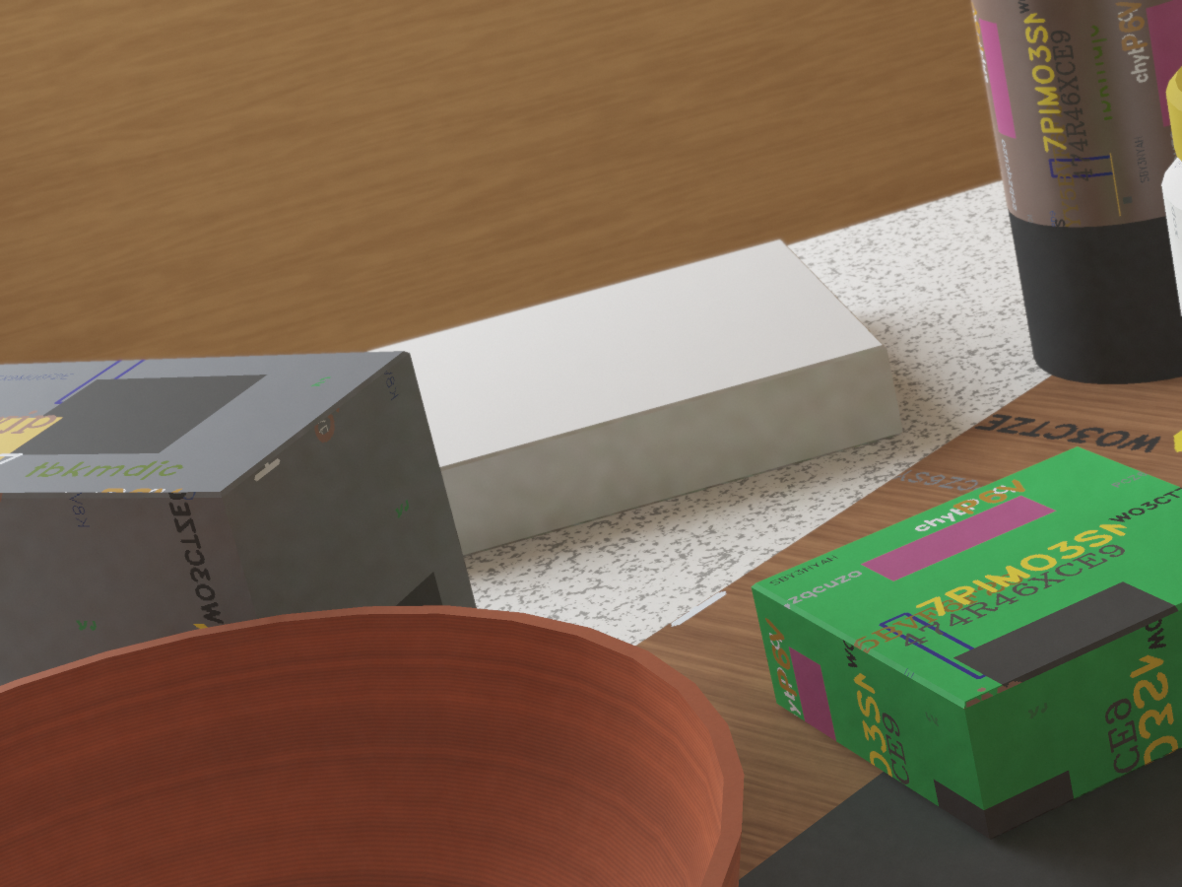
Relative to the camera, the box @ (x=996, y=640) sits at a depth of 0.5 meters.
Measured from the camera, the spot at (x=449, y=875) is 0.5 meters away.
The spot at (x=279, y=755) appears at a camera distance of 0.5 meters.
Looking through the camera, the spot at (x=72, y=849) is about 0.5 meters away.
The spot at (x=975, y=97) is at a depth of 2.9 meters.
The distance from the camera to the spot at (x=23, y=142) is 2.7 meters.
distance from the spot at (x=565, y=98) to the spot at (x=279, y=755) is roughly 2.4 meters
